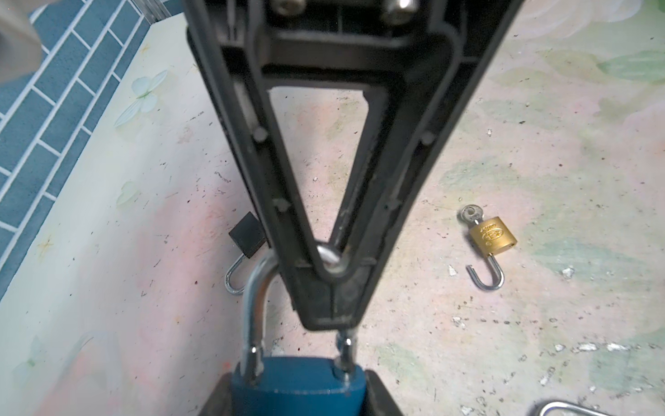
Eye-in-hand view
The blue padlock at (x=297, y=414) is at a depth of 3.1 inches.
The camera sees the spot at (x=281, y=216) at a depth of 2.6 inches.
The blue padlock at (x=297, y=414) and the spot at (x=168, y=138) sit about 15.9 inches from each other.
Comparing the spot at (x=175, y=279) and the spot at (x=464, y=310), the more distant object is the spot at (x=175, y=279).
